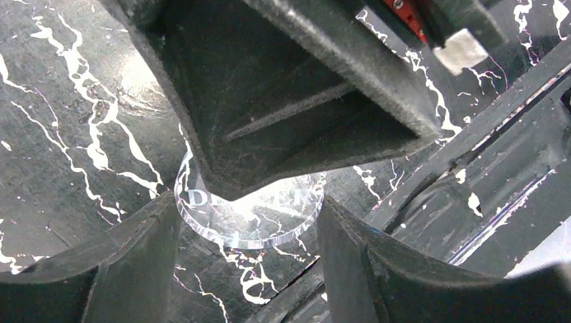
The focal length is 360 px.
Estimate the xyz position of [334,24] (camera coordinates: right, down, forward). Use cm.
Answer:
(0.9, -2.4, 6.4)

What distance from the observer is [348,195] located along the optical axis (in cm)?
31.7

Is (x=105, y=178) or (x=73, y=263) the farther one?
(x=105, y=178)

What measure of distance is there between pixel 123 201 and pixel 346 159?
22.6cm

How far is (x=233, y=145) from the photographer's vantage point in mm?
106

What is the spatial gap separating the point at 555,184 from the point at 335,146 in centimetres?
37.9

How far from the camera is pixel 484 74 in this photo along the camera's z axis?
33.9 centimetres

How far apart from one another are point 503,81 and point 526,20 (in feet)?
0.20

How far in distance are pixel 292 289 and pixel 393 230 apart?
109 millimetres

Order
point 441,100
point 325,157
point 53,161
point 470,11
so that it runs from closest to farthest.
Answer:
point 470,11, point 325,157, point 53,161, point 441,100

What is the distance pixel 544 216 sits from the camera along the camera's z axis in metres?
0.38

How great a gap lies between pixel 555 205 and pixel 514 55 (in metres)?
0.16

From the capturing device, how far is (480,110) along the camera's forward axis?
344 millimetres

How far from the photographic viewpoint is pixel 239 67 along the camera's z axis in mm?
83

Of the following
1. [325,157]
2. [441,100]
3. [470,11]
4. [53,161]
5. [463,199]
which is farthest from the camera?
[463,199]

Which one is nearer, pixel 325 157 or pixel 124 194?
pixel 325 157

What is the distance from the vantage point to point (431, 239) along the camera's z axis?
0.35m

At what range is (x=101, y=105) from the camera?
0.25m

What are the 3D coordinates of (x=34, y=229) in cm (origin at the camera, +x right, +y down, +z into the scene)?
(-18.9, 5.1, 25.1)

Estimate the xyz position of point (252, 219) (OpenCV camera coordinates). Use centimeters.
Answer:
(-1.3, 2.3, 14.2)

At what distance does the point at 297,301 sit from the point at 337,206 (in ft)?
0.74

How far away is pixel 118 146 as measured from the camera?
0.26 metres
